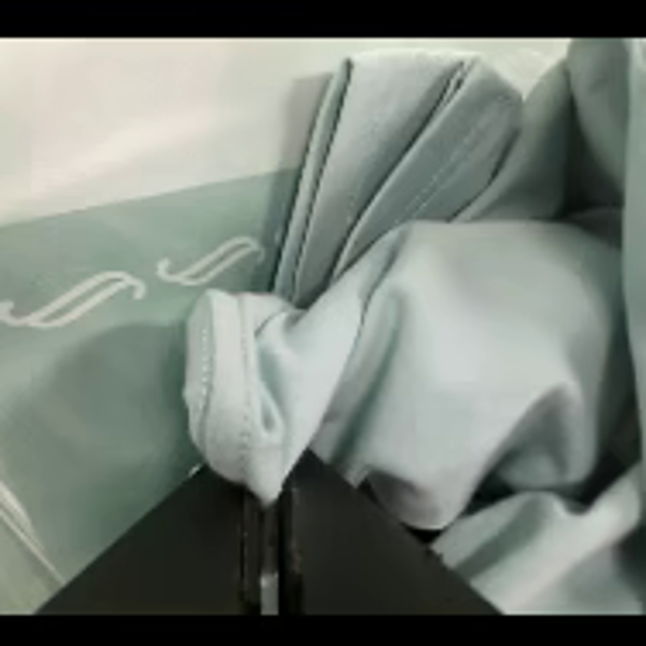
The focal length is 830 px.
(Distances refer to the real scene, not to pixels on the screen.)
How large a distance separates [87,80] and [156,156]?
2.3cm

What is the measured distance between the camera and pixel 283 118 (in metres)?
0.180

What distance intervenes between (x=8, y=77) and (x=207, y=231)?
2.38 inches

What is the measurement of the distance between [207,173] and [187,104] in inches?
0.69

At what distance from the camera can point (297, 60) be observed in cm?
17.4

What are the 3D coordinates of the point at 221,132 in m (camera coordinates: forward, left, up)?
(0.168, 0.021, 0.039)

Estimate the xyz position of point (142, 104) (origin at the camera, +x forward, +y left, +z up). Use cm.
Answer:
(14.9, 3.3, 4.0)

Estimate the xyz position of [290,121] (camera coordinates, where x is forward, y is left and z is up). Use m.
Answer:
(0.183, 0.007, 0.044)

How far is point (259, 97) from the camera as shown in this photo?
0.172 meters

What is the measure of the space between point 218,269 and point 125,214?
0.033m

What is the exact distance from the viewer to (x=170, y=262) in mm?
175

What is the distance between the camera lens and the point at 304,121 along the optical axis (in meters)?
0.186

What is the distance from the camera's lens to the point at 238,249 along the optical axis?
0.619ft

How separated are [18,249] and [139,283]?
0.031 meters

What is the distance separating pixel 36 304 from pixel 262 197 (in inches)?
2.30

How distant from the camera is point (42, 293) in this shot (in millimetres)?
153

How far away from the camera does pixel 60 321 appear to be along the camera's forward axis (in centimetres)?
15.9

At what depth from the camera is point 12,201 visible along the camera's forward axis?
0.138 metres
